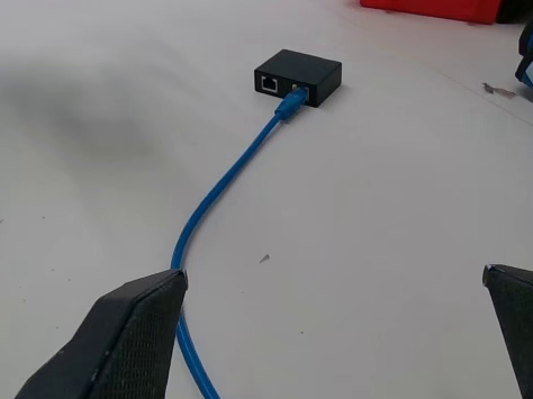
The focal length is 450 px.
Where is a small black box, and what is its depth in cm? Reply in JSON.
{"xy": [291, 70], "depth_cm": 33.6}
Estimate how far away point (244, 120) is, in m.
0.317
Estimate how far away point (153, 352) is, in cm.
8.0
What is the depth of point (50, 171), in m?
0.272
